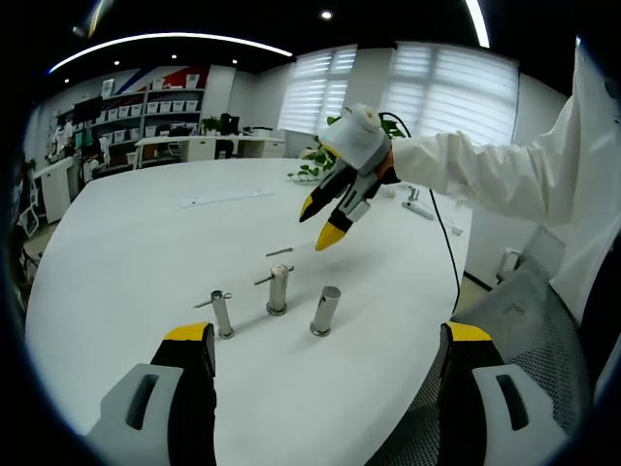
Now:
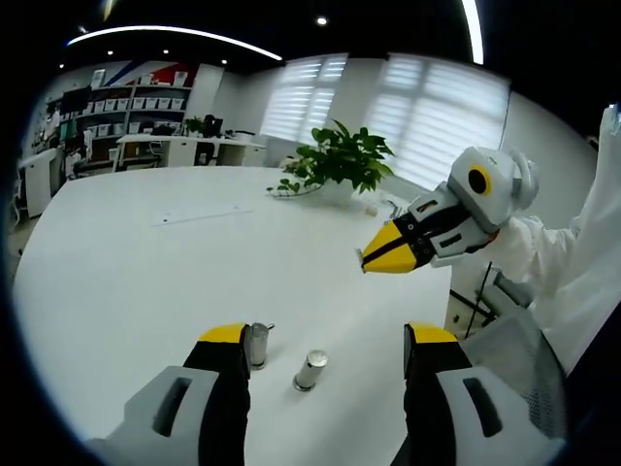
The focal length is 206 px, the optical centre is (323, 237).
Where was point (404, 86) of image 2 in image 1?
[415, 74]
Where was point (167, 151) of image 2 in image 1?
[186, 151]
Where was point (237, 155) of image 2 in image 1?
[256, 151]
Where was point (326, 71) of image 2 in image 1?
[337, 63]
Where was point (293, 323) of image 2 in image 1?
[312, 280]
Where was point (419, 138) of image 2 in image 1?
[435, 124]
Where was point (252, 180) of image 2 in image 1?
[273, 168]
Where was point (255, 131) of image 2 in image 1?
[273, 126]
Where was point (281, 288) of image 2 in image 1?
[302, 252]
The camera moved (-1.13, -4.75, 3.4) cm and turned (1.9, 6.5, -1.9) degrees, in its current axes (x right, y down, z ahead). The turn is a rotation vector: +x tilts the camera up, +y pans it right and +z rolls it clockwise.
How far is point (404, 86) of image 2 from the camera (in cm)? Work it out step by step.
Match in image 1: (415, 74)
Lens distortion: too large to triangulate
Estimated depth ≈ 193.3 cm
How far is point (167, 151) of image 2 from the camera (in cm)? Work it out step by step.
Match in image 1: (186, 151)
Lens distortion: too large to triangulate
Estimated depth ≈ 196.6 cm
